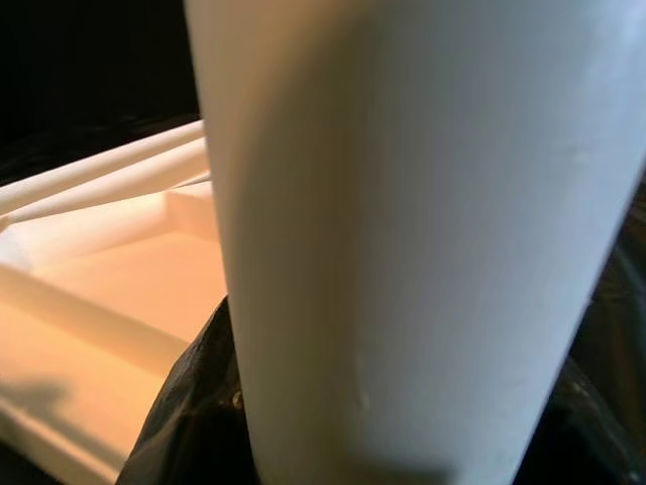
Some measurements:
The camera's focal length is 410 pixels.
So how far away from us is the point at (244, 132) in this picture? (Unit: centimeters) Around 5.4 cm.
So how far away from us is the point at (362, 64) in this picture? (Unit: centimeters) Around 4.5 cm.
So how far away from us is the point at (528, 440) in this picture? (Unit: centimeters) Around 5.8 cm.
So how far away from us is the point at (207, 349) in this picture? (Unit: centimeters) Around 6.7 cm.
So how far away from us is the point at (509, 450) in this picture? (Unit: centimeters) Around 5.7 cm.
So how far away from us is the point at (458, 465) in this picture? (Unit: centimeters) Around 5.6 cm.
the depth at the point at (487, 193)? (Unit: centimeters) Around 5.0 cm.
